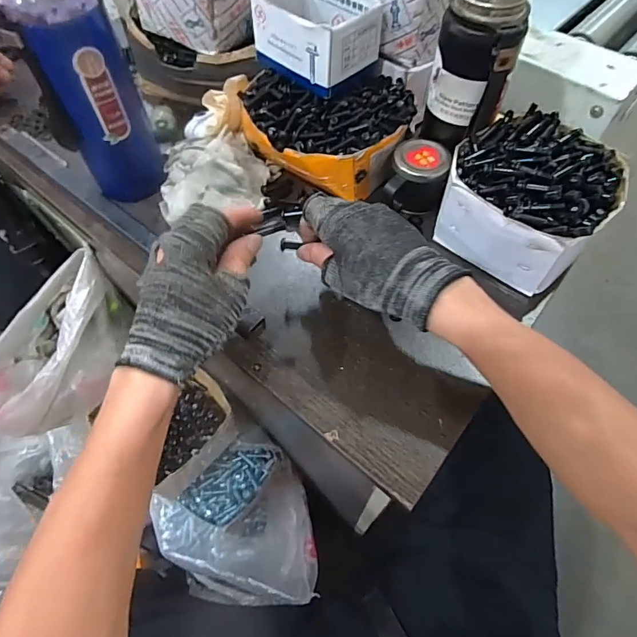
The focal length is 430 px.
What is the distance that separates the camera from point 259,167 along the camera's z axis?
0.498 meters

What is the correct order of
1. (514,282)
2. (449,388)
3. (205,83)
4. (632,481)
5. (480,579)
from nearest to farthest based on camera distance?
1. (632,481)
2. (449,388)
3. (514,282)
4. (480,579)
5. (205,83)

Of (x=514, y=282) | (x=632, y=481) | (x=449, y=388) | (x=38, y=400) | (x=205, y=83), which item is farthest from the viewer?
(x=38, y=400)

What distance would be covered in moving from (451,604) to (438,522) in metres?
0.073

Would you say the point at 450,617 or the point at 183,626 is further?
the point at 183,626

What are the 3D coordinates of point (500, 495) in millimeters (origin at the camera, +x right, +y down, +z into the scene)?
(200, 192, 479)

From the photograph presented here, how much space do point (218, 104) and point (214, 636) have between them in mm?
597

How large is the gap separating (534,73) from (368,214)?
38.0 centimetres

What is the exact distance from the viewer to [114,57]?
392 mm

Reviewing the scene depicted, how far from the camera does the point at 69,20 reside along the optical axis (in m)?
0.350

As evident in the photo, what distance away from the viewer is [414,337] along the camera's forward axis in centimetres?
40.2

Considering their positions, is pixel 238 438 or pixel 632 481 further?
pixel 238 438

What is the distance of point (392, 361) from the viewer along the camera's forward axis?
0.388m

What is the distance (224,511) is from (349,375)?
347 mm

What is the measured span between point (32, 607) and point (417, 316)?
0.284m

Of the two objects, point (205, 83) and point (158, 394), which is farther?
point (205, 83)

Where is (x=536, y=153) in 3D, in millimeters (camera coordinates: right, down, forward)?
(207, -157, 393)

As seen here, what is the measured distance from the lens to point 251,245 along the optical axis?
34.9 centimetres

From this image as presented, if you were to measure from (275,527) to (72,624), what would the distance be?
370 mm

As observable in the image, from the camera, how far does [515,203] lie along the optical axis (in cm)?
36.9

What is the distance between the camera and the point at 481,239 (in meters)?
0.399

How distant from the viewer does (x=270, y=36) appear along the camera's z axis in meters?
0.442

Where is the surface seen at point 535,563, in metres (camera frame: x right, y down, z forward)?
(0.233, 0.262, 0.474)
